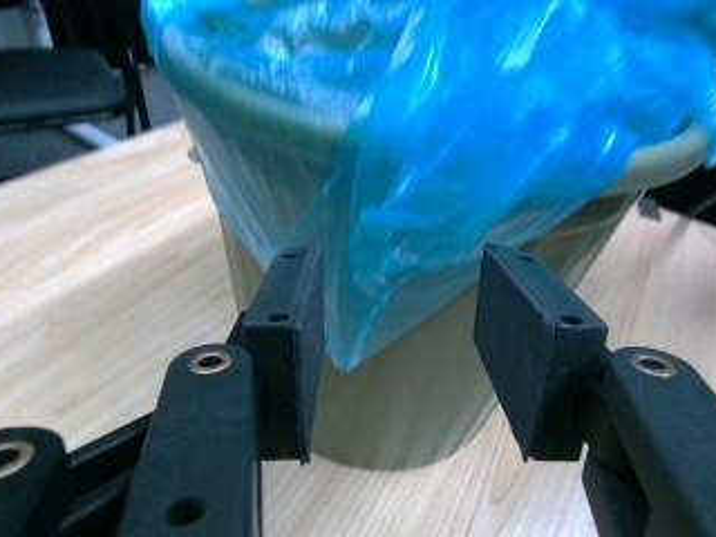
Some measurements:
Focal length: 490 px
### Would you say the blue bin liner @ <511, 146> sits under 7 centimetres away from the camera? Answer yes or no.
No

### How far is the spot at pixel <491, 155> to the spot at pixel <61, 119>?
110.3 centimetres

### I want the one farther from the camera, the spot at pixel <81, 464> or the spot at pixel <173, 68>.
The spot at pixel <173, 68>

